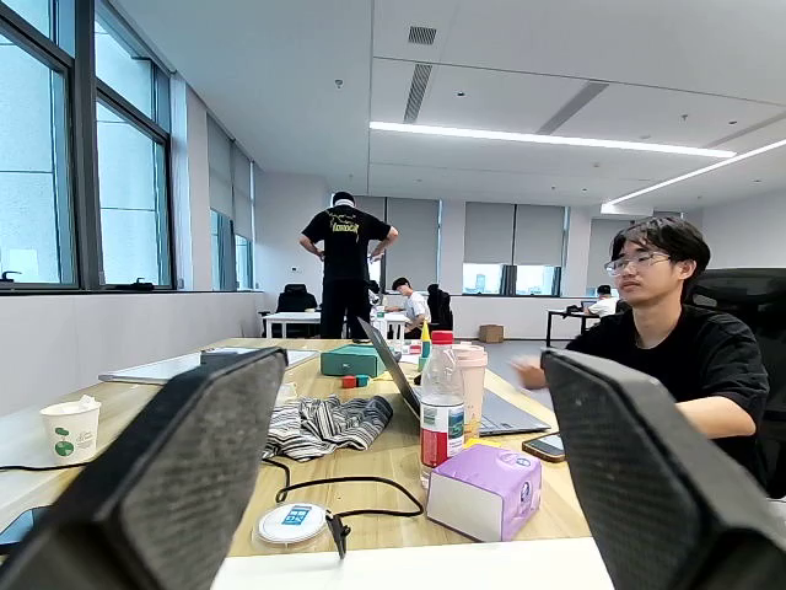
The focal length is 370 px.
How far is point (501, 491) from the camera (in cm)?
38.0
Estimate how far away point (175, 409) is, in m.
0.059
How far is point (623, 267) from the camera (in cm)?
88.1
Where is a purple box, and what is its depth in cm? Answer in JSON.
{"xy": [484, 491], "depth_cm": 38.3}
